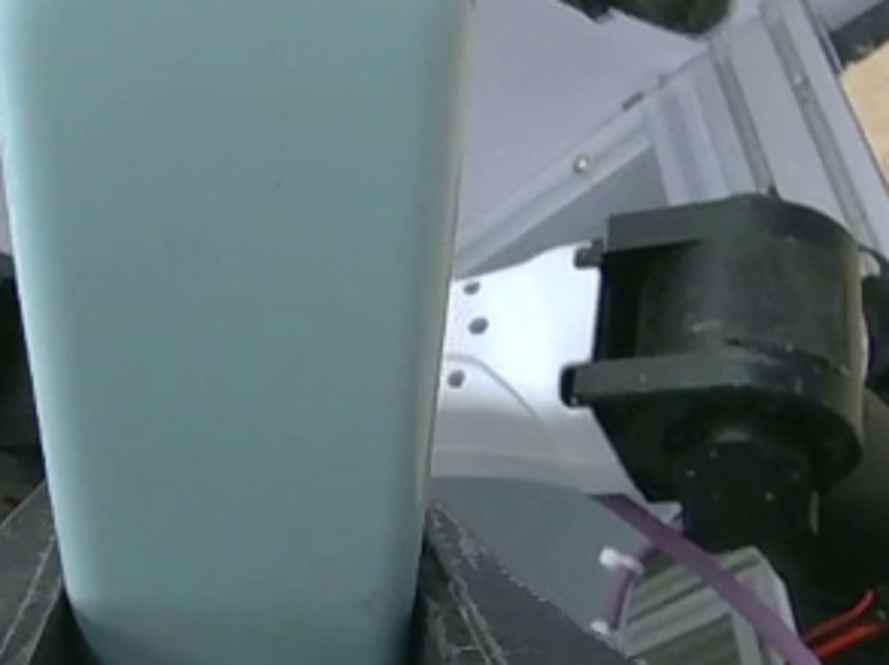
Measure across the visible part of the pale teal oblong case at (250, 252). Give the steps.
Physical span ≈ 2.7 cm
Endpoints: (16, 252), (450, 252)
Apparent span = 450 − 16 = 434 px
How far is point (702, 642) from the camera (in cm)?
47.7
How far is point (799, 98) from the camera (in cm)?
58.6
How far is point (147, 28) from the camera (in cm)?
7.1
